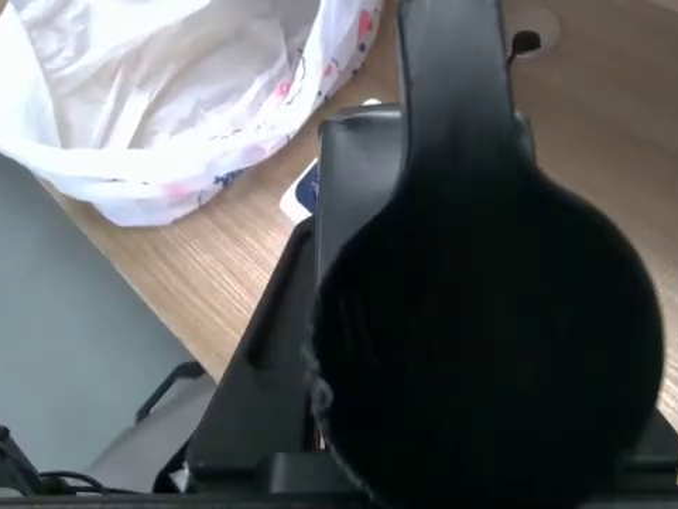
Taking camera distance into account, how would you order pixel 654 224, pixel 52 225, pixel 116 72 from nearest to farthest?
1. pixel 654 224
2. pixel 116 72
3. pixel 52 225

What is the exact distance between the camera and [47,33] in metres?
0.390

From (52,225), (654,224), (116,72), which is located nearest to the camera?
(654,224)

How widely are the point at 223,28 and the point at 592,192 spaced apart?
0.364 meters

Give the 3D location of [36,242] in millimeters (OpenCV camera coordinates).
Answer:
(-871, -35, 1355)

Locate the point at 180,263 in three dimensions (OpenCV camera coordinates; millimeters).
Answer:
(-133, 8, 394)

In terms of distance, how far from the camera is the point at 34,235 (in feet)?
4.477

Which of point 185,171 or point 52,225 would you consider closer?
point 185,171

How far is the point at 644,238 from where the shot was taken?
31.9 centimetres

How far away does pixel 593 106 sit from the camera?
1.196ft

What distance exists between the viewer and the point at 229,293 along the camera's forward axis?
372mm

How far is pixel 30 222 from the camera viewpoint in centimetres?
138.5

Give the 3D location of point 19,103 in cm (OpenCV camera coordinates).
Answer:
(-26.2, -12.4, 38.5)

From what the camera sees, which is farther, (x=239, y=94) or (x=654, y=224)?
(x=239, y=94)

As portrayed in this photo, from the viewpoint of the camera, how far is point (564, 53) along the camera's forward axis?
1.271 feet

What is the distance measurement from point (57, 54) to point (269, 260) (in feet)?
0.836

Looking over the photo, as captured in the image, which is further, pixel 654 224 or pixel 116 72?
pixel 116 72

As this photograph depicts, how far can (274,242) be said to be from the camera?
38.1 centimetres

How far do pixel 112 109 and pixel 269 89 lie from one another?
143 mm

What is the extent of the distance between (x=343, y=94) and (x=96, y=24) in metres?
0.220

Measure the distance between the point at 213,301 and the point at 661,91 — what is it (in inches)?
15.70

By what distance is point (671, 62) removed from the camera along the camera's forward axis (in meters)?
0.364

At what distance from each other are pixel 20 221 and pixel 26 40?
1.220m
